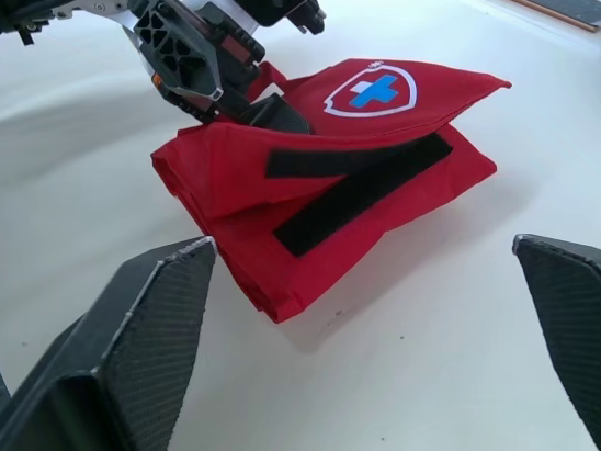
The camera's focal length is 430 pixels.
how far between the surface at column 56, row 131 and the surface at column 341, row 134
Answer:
246 mm
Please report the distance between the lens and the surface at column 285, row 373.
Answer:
224 mm
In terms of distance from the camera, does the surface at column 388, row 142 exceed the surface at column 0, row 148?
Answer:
No
